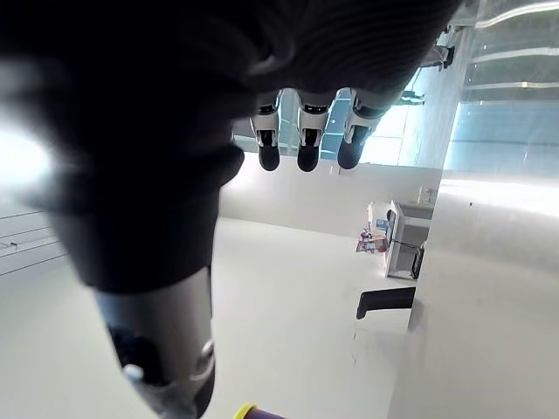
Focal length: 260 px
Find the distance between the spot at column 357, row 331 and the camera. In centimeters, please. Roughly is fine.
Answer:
About 120 cm.
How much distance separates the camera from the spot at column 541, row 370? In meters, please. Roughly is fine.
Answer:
The camera is 0.19 m from the spot at column 541, row 370.
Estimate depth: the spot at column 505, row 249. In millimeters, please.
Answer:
It's roughly 268 mm from the lens.
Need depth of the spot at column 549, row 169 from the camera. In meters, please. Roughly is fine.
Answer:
That's 0.22 m.
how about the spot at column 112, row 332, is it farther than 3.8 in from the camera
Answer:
No.
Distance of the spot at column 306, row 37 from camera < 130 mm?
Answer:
Yes.
